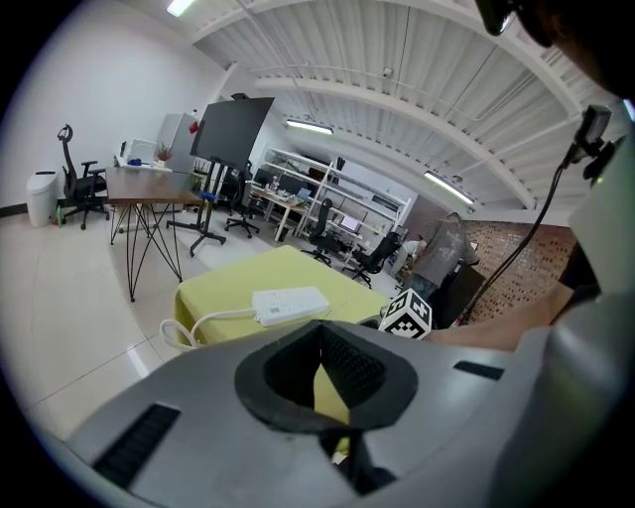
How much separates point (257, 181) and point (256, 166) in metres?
0.490

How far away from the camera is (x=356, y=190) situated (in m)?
4.526

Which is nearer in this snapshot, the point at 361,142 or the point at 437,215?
the point at 361,142

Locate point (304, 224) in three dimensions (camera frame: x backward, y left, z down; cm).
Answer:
(-358.0, 35.0, -65.6)

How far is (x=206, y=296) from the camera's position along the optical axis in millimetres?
294

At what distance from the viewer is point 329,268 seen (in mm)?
785

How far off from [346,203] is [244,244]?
3562mm

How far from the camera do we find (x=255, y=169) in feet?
11.751

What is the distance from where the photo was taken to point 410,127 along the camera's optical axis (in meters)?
1.864

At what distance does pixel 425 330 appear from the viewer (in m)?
0.196

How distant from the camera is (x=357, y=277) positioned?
289.4cm

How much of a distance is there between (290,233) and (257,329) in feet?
10.727

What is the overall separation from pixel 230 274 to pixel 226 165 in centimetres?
134.3

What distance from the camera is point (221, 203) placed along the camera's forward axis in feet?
10.096

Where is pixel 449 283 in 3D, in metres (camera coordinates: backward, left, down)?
(-1.489, -1.624, 0.391)

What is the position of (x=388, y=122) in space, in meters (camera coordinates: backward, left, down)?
(-2.050, -1.252, -2.322)

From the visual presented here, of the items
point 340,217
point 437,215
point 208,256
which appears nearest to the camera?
point 208,256

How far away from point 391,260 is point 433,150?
13.375 ft

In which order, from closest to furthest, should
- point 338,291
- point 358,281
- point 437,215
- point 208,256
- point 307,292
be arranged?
1. point 307,292
2. point 338,291
3. point 208,256
4. point 358,281
5. point 437,215

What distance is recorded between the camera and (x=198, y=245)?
1556 mm

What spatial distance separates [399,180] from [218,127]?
12.753 feet

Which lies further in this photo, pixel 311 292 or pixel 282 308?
pixel 311 292

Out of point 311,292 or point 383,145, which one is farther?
point 383,145
